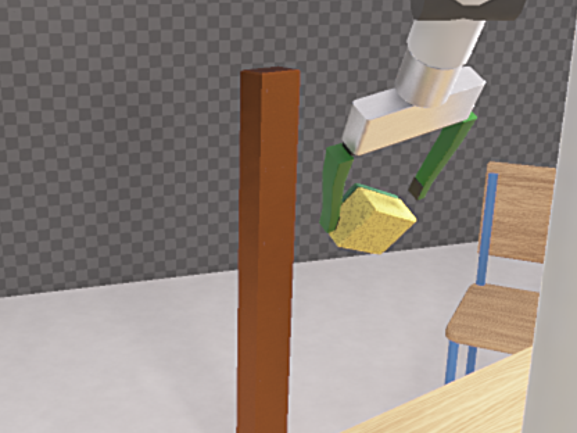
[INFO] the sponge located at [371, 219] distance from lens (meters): 0.82
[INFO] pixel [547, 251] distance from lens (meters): 0.30
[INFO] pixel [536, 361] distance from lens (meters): 0.31
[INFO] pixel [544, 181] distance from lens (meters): 2.48
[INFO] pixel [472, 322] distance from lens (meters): 2.36
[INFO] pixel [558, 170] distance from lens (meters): 0.29
